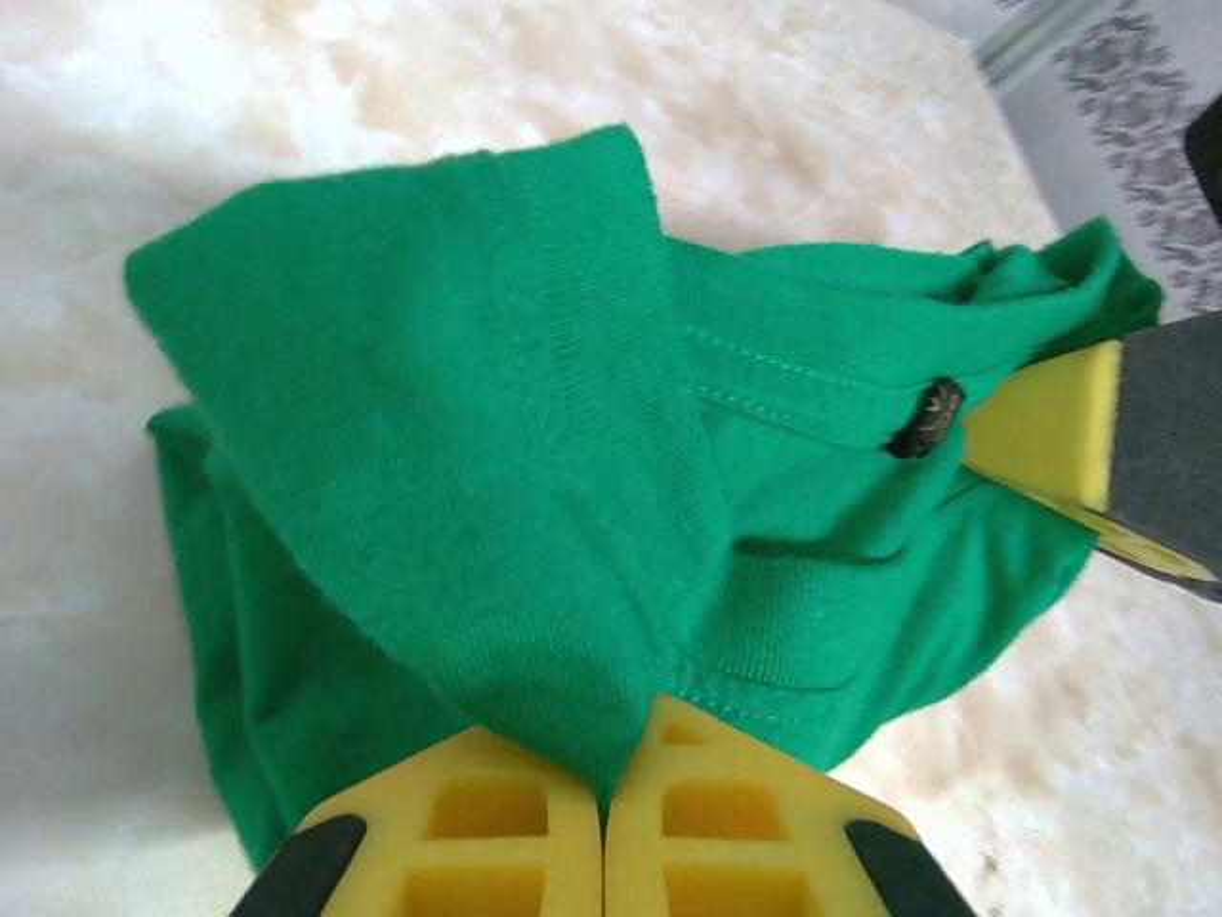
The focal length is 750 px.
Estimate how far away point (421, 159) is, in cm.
27.4
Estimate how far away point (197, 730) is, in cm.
17.1
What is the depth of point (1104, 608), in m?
0.42
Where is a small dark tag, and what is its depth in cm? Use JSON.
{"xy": [927, 417], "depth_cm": 13.5}
